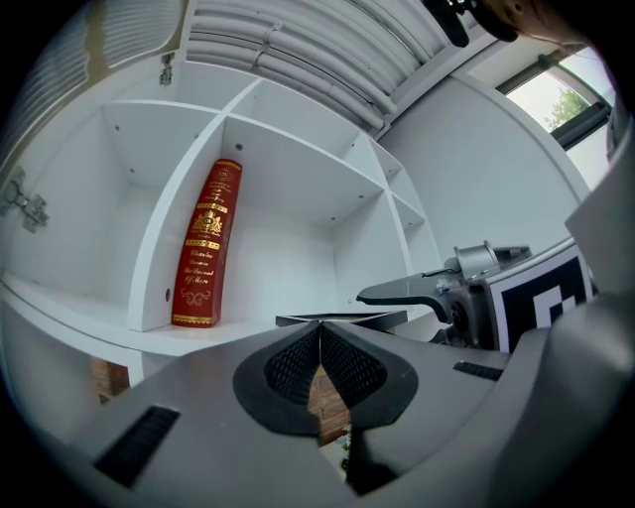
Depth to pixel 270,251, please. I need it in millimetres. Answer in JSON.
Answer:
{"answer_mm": 402}
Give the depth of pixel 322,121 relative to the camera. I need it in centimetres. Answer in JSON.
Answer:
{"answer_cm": 44.3}
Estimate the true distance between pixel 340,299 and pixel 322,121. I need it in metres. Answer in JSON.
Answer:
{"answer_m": 0.625}
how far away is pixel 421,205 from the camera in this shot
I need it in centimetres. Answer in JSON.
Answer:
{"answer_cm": 55.3}
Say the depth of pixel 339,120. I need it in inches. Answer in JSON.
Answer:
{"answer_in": 17.4}
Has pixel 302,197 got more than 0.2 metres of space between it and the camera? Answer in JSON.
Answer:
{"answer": true}
